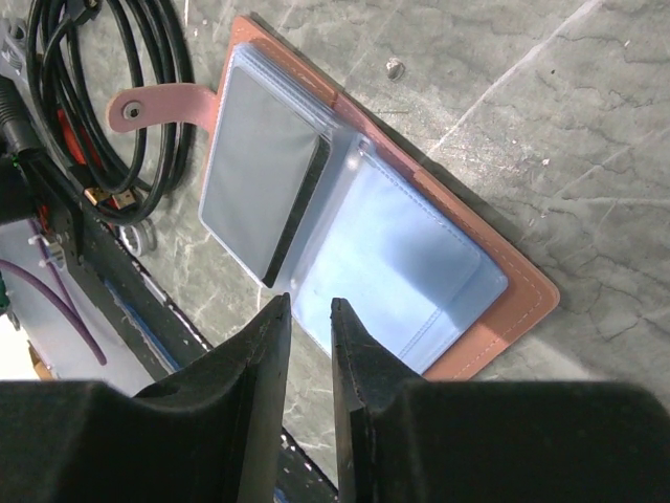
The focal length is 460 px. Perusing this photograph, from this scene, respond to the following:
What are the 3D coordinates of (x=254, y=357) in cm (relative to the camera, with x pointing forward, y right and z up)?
(9.1, -1.6, -2.1)

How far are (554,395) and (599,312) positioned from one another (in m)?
0.115

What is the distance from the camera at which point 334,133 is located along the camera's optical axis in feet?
0.520

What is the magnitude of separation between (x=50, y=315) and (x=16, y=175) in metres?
0.319

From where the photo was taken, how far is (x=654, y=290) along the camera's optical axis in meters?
0.119

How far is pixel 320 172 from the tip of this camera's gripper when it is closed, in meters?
0.050

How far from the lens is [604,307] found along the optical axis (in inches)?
5.08

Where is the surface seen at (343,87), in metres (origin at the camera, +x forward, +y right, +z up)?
(0.163, 0.003, 0.059)

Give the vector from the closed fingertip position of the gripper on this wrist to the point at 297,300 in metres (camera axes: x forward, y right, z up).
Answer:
(0.062, -0.009, -0.005)

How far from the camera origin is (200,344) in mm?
328

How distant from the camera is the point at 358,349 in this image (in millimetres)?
96

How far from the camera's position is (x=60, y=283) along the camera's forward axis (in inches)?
20.76

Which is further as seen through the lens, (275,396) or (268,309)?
(268,309)

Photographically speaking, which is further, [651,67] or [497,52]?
[497,52]

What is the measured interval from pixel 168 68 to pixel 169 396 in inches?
7.85

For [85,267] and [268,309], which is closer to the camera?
[268,309]

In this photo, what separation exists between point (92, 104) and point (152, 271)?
12.6 centimetres

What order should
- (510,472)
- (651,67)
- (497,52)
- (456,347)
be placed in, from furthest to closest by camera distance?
1. (456,347)
2. (497,52)
3. (651,67)
4. (510,472)

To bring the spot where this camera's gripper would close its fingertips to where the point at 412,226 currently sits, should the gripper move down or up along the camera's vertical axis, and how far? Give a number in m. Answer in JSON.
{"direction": "up", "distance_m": 0.026}

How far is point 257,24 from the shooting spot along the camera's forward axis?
0.591ft

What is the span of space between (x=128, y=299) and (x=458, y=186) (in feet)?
1.126

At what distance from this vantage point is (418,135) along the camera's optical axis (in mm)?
150

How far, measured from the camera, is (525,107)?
4.91 inches

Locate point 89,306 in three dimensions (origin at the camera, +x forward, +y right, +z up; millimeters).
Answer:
(488, -268, -60)

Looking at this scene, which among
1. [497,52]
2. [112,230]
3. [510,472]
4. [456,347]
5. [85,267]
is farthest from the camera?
[85,267]

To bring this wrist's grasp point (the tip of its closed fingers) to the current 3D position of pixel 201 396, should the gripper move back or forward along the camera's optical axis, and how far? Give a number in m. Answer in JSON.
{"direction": "back", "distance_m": 0.080}

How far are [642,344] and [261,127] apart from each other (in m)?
0.146
